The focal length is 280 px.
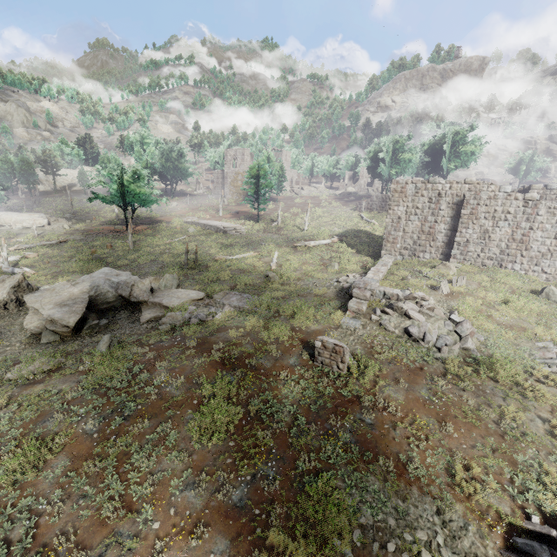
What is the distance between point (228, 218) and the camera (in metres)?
49.0

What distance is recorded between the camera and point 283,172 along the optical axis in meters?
56.1

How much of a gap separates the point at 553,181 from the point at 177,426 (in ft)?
310

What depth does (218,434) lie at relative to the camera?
8266 millimetres

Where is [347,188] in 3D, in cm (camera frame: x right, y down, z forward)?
(1759, -2290, 7081)

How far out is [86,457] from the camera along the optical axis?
25.6 ft

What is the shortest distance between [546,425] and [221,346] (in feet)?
38.7

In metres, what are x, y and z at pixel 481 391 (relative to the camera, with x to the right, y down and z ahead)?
(7.56, 4.20, 10.37)

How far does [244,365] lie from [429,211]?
61.2ft

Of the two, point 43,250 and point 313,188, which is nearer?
point 43,250

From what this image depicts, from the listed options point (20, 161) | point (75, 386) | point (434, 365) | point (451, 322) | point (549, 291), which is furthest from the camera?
point (20, 161)

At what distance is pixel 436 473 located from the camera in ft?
25.2

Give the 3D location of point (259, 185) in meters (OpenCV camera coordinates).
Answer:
(-2.77, -13.70, 41.16)

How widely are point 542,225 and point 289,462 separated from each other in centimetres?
2210

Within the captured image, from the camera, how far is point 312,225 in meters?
39.8

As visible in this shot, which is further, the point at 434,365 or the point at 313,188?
the point at 313,188

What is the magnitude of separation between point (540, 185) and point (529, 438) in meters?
25.0

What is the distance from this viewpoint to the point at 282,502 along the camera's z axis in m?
7.05

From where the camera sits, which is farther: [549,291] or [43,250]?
[43,250]

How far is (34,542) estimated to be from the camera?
6219 mm

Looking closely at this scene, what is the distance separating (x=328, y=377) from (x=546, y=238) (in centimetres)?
1896

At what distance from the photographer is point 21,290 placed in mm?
18531

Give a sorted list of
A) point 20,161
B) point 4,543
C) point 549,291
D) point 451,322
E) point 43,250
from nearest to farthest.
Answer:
1. point 4,543
2. point 451,322
3. point 549,291
4. point 43,250
5. point 20,161
